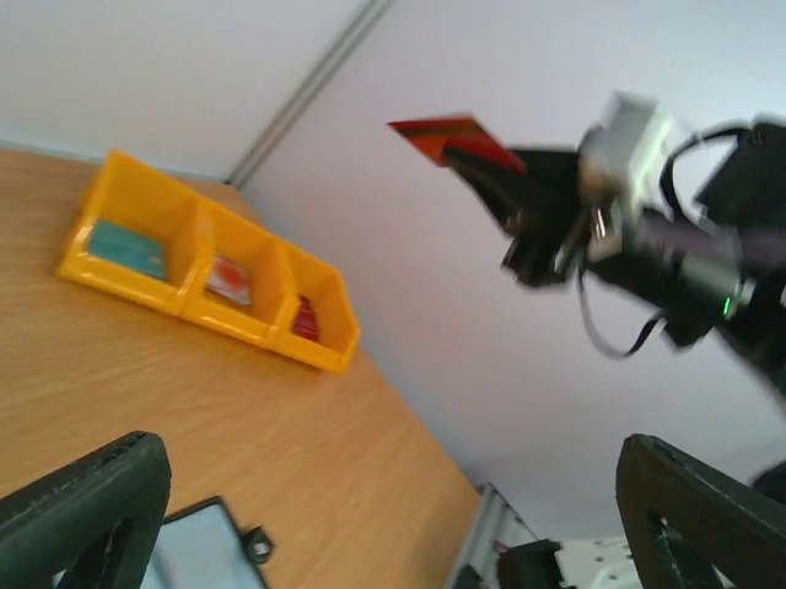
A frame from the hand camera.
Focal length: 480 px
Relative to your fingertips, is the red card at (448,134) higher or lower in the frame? Higher
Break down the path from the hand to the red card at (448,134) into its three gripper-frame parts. Right: 32 mm / up: 30 mm / forward: 236 mm
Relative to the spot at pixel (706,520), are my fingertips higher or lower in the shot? Higher
